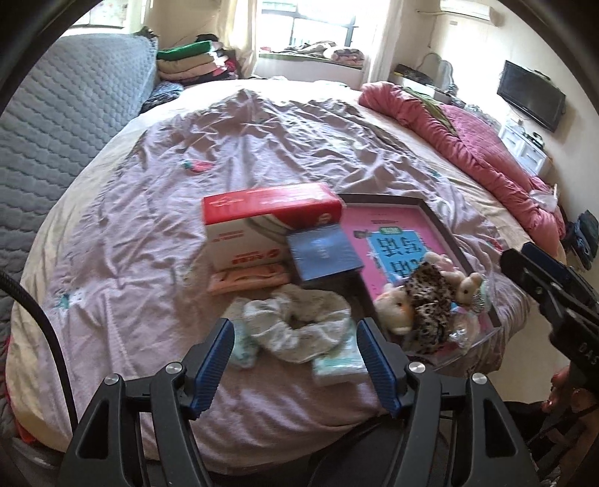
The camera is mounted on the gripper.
Q: What's the spatial distance between the rolled pink quilt seen at (468, 142) and the pink pack seen at (247, 281)? No need to be exact.
A: 107 centimeters
Q: I'm wondering how far the dark blue box seen at (321, 253) is from the spot at pixel (118, 341). No need to be exact.
A: 27 centimeters
Q: Find the depth of the leopard-print cloth seen at (430, 304). No need to be exact.
A: 22 centimeters
